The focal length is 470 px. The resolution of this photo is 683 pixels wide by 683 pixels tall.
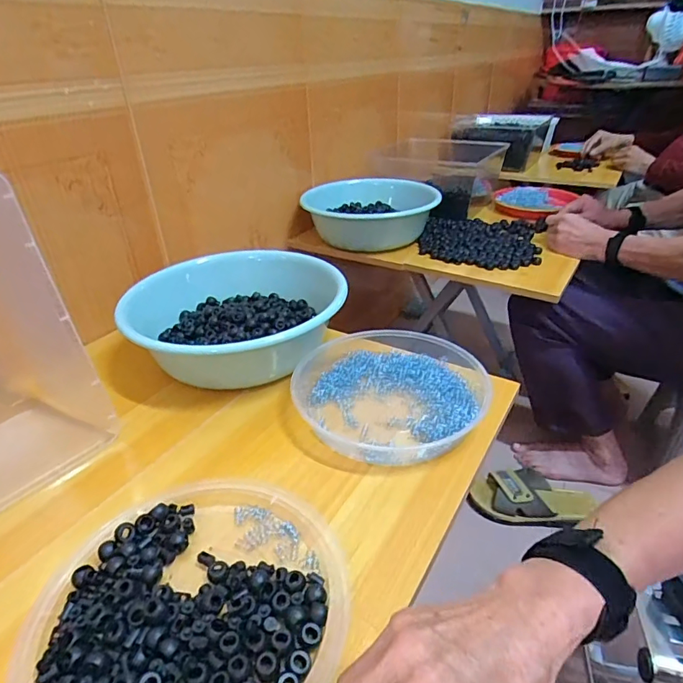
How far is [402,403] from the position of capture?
0.572 metres

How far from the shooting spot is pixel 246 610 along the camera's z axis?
0.354 m

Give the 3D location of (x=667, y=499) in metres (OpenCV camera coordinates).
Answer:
(0.208, 0.101, 0.302)

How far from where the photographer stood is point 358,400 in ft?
1.894

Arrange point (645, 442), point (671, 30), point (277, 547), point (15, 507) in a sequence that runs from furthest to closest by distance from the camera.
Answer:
point (671, 30), point (645, 442), point (15, 507), point (277, 547)

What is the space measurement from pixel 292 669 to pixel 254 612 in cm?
5.0

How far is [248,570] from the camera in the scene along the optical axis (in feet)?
1.256

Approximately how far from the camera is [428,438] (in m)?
0.506

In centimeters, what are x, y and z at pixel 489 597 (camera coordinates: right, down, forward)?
(8.3, 14.4, 26.5)

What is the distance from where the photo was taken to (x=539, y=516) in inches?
38.50

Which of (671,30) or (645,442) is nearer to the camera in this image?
(645,442)

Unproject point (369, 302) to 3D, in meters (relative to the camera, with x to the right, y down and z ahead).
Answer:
(0.102, -0.146, 1.744)

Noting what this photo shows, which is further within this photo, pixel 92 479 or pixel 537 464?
pixel 537 464

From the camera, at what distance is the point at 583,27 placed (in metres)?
2.020

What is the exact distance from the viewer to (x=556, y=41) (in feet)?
6.635

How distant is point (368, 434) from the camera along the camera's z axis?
1.739 ft

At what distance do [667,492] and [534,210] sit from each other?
95.1 cm

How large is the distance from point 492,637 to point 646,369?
2.911 ft

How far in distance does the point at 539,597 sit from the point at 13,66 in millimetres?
743

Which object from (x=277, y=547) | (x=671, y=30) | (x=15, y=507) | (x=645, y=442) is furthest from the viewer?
(x=671, y=30)

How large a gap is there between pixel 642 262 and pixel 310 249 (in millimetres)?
648

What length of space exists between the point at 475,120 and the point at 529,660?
1729 mm

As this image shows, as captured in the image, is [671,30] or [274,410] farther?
[671,30]
